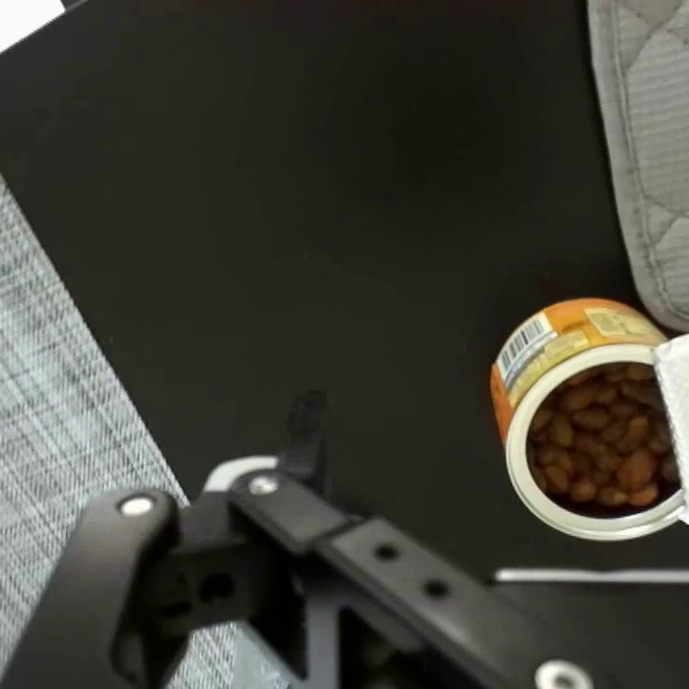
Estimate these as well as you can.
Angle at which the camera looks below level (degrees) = 68
